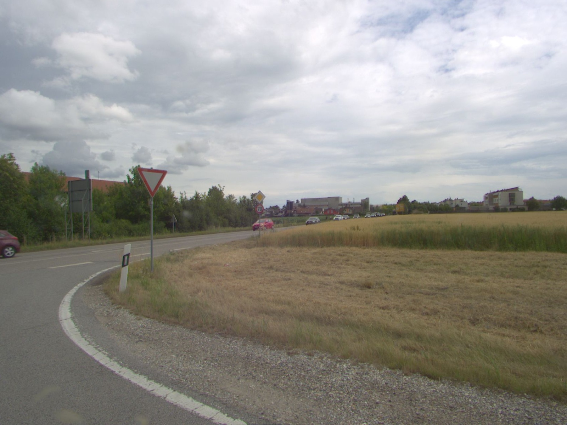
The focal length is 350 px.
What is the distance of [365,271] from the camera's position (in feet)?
33.3

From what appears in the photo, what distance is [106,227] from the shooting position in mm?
34995

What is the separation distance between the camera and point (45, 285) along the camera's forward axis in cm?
770

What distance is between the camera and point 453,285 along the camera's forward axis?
7.71 m

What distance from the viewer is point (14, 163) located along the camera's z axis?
28.4 m

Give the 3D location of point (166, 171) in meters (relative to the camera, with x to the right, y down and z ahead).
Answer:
(-3.20, -1.06, 9.40)

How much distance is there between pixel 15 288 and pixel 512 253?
624 inches

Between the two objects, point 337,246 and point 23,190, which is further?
point 23,190

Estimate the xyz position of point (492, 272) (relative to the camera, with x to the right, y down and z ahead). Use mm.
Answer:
(5707, 1584, 9757)

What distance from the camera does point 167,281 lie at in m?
8.44

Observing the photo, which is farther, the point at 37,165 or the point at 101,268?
the point at 37,165

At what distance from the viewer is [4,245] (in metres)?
16.5

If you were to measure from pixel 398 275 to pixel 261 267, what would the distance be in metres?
3.80

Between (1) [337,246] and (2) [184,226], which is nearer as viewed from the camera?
(1) [337,246]

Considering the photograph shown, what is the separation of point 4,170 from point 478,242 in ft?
110

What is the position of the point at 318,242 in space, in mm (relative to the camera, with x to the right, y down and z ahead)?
(1730, 1473, 17590)

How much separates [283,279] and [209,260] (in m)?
4.15

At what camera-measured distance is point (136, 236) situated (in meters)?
31.8

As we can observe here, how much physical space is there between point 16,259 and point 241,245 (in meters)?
10.3

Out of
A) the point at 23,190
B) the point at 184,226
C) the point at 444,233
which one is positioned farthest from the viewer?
the point at 184,226

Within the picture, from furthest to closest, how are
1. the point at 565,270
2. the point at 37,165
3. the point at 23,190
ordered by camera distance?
the point at 37,165
the point at 23,190
the point at 565,270

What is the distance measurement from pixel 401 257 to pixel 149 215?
3655 centimetres

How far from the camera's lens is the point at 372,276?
9.08 m
